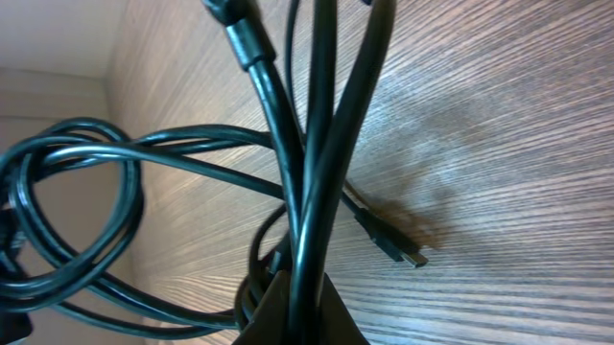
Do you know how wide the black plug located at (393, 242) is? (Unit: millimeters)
16 millimeters or so.
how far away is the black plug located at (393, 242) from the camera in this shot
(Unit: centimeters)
19.0 centimeters, roughly.
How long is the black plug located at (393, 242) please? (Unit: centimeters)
5.1 centimeters end to end.
